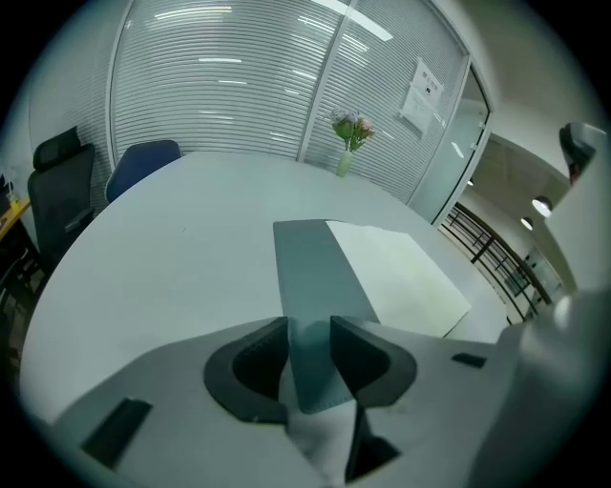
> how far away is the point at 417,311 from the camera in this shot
0.133 m
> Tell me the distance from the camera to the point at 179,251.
0.124 m
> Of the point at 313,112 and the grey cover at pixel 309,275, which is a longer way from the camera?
the point at 313,112
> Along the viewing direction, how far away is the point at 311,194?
0.338 m
